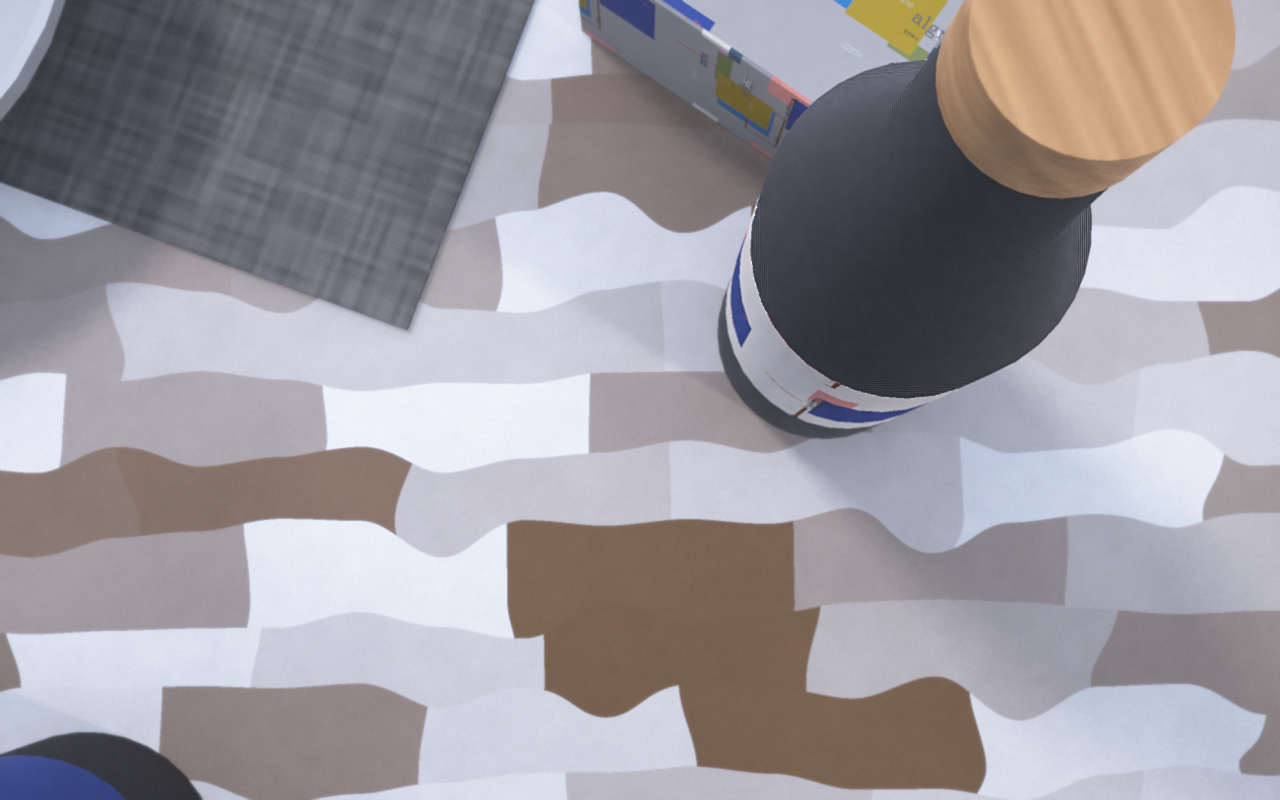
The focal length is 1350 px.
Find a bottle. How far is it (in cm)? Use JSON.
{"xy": [953, 203], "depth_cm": 18.3}
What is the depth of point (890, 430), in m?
0.38
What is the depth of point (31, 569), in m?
0.38
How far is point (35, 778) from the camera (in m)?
0.31
